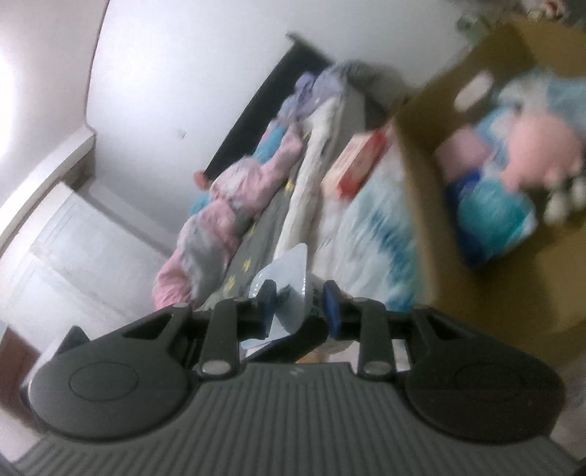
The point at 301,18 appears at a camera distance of 152.3 centimeters.
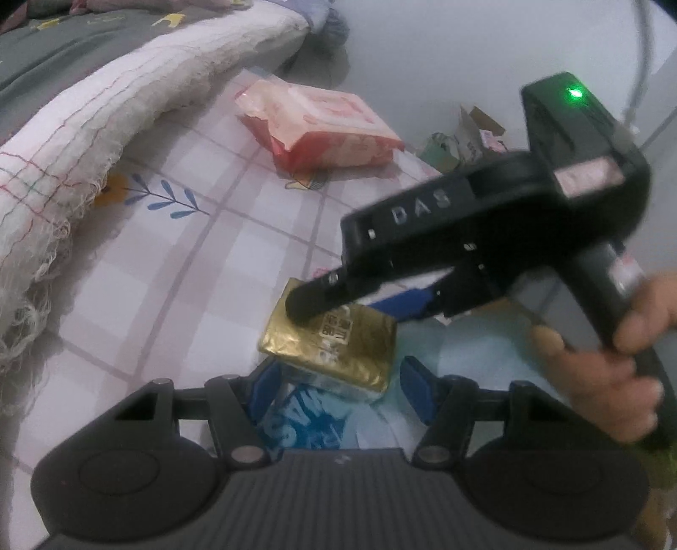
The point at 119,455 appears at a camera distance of 4.8 centimeters.
